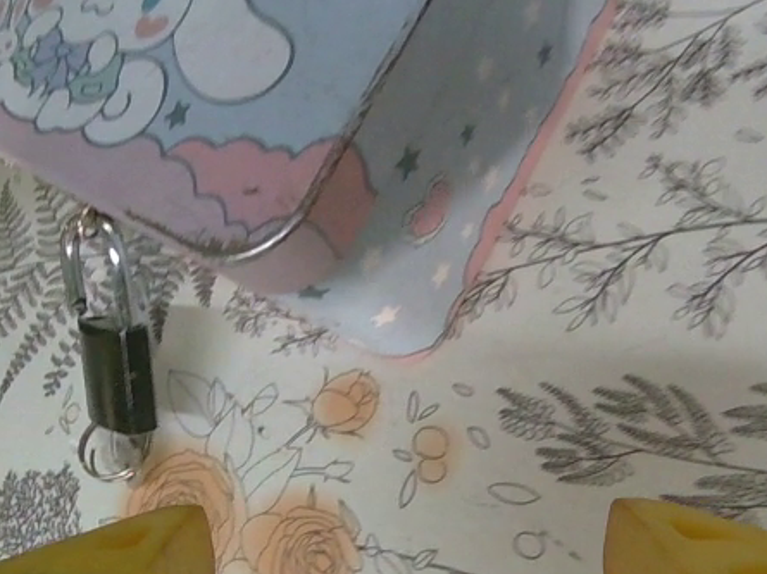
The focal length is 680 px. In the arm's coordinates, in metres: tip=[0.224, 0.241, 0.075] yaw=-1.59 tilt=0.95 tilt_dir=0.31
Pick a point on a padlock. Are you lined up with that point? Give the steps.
Padlock: at (116, 369)
Spot straight below the gripper: (526, 557)
Offset right in the image ≈ -0.097 m
Offset up in the image ≈ 0.048 m
Image right, in the arm's axes = (cos(yaw), sin(yaw)) = (cos(-1.59), sin(-1.59)) = (-0.019, -1.000)
Image up, in the arm's axes = (-sin(yaw), cos(yaw)) = (1.000, -0.019)
Move = offset right × image right + offset up × image up = -0.097 × (-0.019, -1.000) + 0.048 × (1.000, -0.019) = (0.050, 0.096) m
New position = tip + move = (0.224, 0.241) + (0.050, 0.096) = (0.274, 0.337) m
Distance to move = √(0.050² + 0.096²) = 0.108 m
Lined up (within 0.02 m)? 0.108 ≥ 0.02, so no
